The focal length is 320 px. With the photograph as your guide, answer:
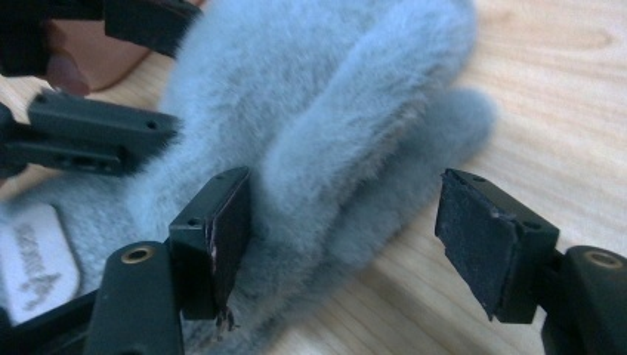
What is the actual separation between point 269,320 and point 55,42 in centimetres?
14.4

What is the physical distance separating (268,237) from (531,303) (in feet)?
0.203

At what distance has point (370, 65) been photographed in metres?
0.076

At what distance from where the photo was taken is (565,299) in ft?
0.183

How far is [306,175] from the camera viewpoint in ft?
0.267

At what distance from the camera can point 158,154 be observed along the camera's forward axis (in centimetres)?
8.6

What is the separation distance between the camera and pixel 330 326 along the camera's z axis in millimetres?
118

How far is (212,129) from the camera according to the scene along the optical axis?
9.2 cm

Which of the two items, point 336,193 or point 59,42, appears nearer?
point 336,193

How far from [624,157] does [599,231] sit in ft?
0.105

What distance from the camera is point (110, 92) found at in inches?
8.64

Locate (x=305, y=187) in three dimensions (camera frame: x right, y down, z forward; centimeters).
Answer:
(-0.2, 0.2, 8.2)

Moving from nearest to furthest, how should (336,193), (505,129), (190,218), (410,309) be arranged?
(190,218)
(336,193)
(410,309)
(505,129)

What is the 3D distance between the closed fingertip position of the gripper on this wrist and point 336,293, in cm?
3.6

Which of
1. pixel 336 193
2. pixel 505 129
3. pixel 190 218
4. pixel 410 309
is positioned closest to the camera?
pixel 190 218

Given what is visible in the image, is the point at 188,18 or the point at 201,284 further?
the point at 188,18

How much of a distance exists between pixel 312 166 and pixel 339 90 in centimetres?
2.0

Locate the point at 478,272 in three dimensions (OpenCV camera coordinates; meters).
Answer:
(0.039, 0.022, 0.074)

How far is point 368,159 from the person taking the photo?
0.079 metres

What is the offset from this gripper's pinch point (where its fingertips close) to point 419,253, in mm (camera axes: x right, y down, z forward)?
(32, 20, 9)

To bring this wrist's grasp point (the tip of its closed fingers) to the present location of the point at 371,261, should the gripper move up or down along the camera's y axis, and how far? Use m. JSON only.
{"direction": "down", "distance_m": 0.024}

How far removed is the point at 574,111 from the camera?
5.12 inches

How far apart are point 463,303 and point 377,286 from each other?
30 millimetres

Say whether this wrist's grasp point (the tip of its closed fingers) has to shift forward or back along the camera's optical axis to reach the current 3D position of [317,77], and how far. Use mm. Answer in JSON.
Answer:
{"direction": "back", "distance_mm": 22}

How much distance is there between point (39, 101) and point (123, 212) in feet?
0.130

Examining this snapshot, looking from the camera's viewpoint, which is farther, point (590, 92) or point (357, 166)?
point (590, 92)

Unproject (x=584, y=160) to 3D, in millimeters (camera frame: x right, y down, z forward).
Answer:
(103, -7, 121)
